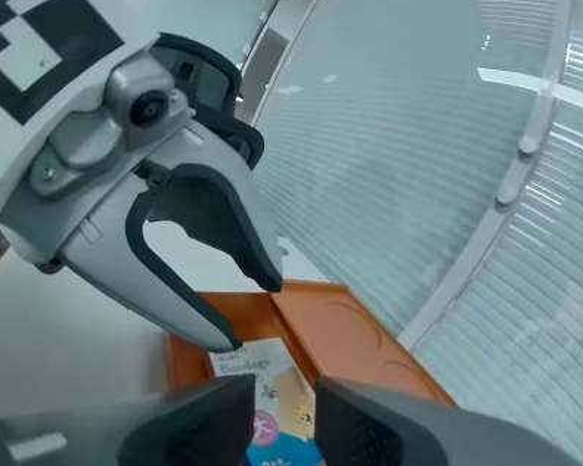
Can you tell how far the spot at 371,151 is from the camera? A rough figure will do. Around 21 in
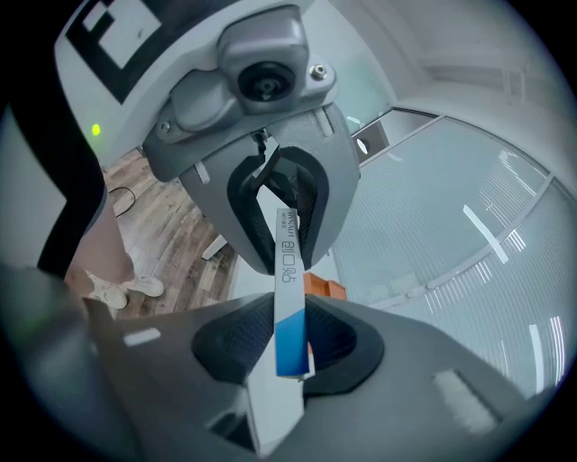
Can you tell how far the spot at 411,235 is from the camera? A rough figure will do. Around 23 in
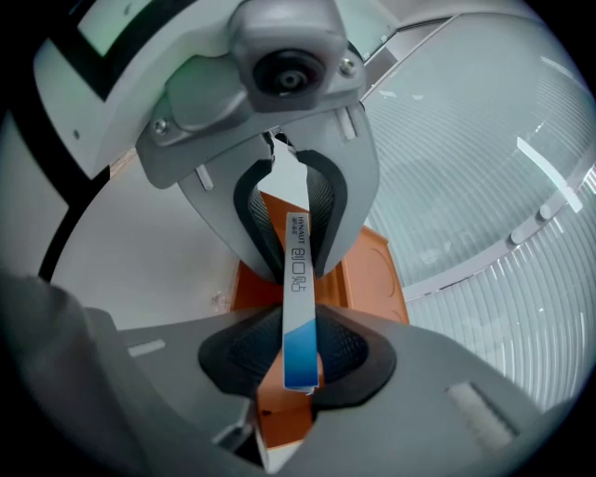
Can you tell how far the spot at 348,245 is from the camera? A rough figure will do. Around 4 in
